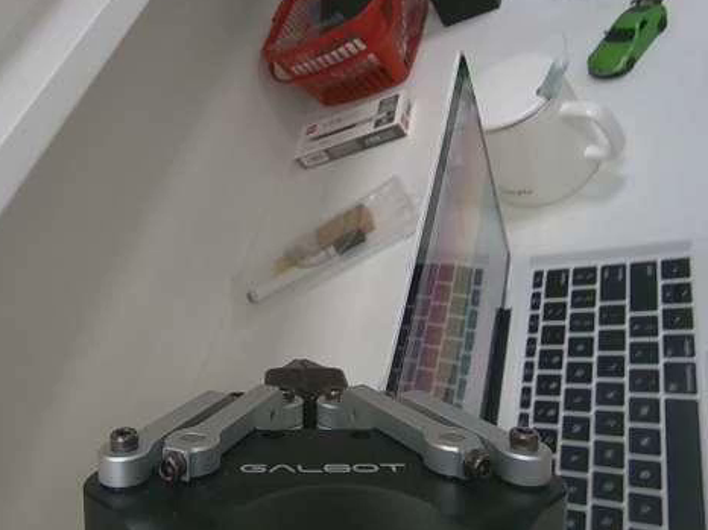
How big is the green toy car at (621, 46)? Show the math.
True size ≈ 8.5 cm
Endpoints: (596, 77), (660, 0)
Apparent size = √((660 − 596)² + (77 − 0)²) = 100 px
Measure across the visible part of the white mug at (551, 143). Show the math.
True size ≈ 11.7 cm
Endpoints: (510, 59), (575, 190)
Apparent size = √((575 − 510)² + (190 − 59)²) = 146 px
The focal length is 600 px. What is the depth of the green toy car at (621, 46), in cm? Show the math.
Distance = focal length × true size ÷ apparent size = 600 × 8.5 ÷ 100 = 51.0 cm
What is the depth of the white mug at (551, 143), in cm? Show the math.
Distance = focal length × true size ÷ apparent size = 600 × 11.7 ÷ 146 = 48.1 cm
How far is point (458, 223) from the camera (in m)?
0.315
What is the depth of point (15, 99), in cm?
30.1
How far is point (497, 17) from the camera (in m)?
0.700
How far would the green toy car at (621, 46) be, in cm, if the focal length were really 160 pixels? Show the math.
Distance = focal length × true size ÷ apparent size = 160 × 8.5 ÷ 100 = 13.6 cm
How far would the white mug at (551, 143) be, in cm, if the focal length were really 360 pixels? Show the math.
Distance = focal length × true size ÷ apparent size = 360 × 11.7 ÷ 146 = 28.8 cm
